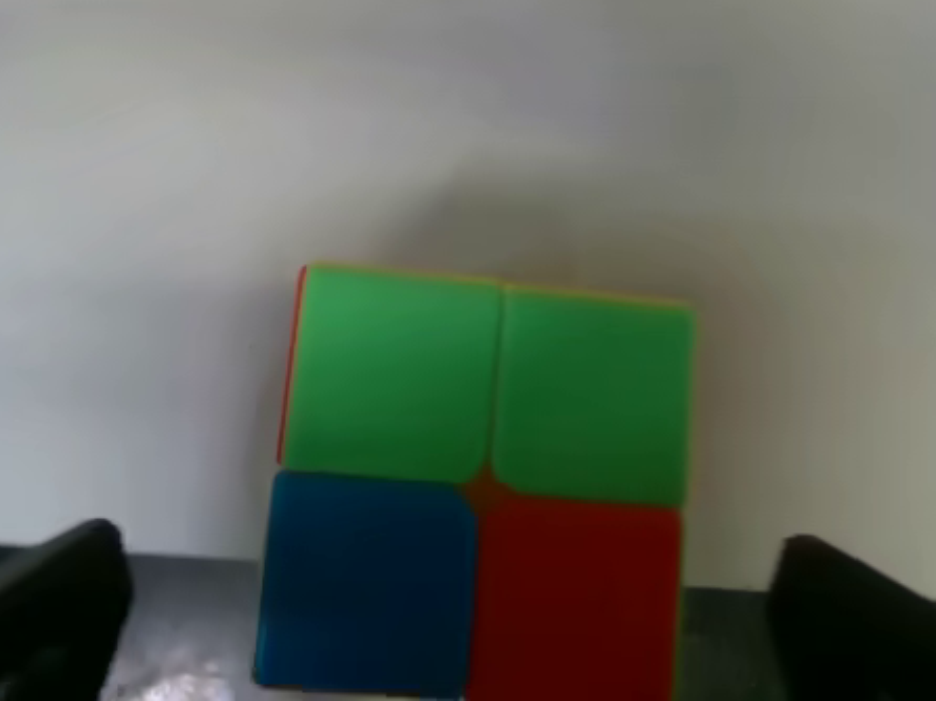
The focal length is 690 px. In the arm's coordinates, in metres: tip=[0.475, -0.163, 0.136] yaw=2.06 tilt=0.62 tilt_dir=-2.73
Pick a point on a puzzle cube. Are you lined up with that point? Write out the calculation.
Puzzle cube: at (485, 469)
Spot straight below the gripper: (451, 540)
Error right in the image ~ 0.003 m
Error up in the image ~ 0.011 m
Image right, in the arm's axes = (cos(yaw), sin(yaw)) = (cos(2.06), sin(2.06)) = (-0.470, 0.883)
Image up, in the arm's axes = (-sin(yaw), cos(yaw)) = (-0.883, -0.470)
Move = error right * image right + error up * image up = 0.003 * (-0.470, 0.883) + 0.011 * (-0.883, -0.470) = (-0.011, -0.003) m
Goal = tip + move = (0.475, -0.163) + (-0.011, -0.003) = (0.464, -0.166) m
Length of the move = sqrt((-0.011)**2 + (-0.003)**2) = 0.011 m
Lined up (within 0.02 m)? 0.011 < 0.02, so yes
